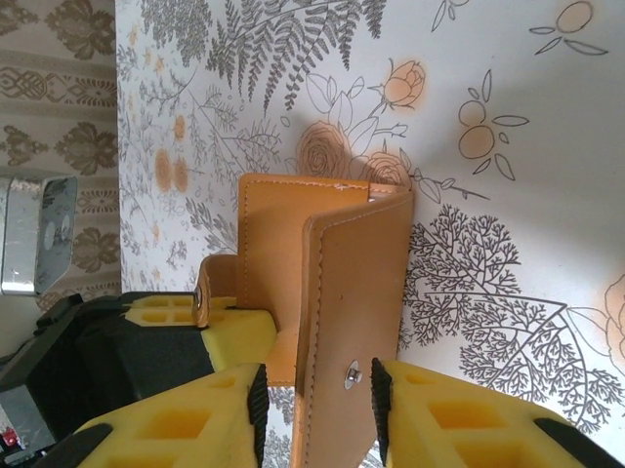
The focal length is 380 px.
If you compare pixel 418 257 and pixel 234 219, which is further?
pixel 234 219

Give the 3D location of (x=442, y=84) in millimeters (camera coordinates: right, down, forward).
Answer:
(46, -54, 138)

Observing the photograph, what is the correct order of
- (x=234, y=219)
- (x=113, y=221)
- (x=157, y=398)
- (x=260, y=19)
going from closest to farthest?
(x=157, y=398) < (x=260, y=19) < (x=234, y=219) < (x=113, y=221)

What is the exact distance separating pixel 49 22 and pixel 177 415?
51.5 cm

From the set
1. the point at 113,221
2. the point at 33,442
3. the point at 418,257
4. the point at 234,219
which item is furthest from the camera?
the point at 113,221

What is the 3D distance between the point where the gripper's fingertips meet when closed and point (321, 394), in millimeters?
24

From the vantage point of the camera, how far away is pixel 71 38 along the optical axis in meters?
0.435

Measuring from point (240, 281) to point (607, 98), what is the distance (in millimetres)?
149

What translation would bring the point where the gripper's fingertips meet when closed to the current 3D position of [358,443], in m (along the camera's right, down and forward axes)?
(0.016, 0.046, 0.053)

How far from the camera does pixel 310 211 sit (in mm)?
167

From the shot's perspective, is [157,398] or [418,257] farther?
[418,257]

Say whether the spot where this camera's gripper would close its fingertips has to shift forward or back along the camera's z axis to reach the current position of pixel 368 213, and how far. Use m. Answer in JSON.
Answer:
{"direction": "forward", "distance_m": 0.027}

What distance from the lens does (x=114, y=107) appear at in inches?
19.16

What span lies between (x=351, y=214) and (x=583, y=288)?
0.238 ft

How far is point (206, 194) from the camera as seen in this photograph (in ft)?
0.949

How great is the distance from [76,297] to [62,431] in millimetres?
90

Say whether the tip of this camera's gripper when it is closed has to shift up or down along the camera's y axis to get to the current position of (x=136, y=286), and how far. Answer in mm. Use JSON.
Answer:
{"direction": "down", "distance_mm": 28}

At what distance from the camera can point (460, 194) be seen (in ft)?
0.452

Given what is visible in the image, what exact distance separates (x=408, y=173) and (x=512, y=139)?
0.041 metres

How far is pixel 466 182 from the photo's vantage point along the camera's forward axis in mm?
136

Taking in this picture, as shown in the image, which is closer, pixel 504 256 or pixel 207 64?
pixel 504 256

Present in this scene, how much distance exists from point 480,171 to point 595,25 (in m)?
0.049

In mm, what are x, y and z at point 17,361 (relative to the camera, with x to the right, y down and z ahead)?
(-102, 44, 129)

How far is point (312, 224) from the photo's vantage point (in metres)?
0.097

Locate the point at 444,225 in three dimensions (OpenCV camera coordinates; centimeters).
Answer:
(4.9, -0.3, 14.4)

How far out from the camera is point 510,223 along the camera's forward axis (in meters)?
0.126

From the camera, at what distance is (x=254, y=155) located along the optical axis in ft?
0.770
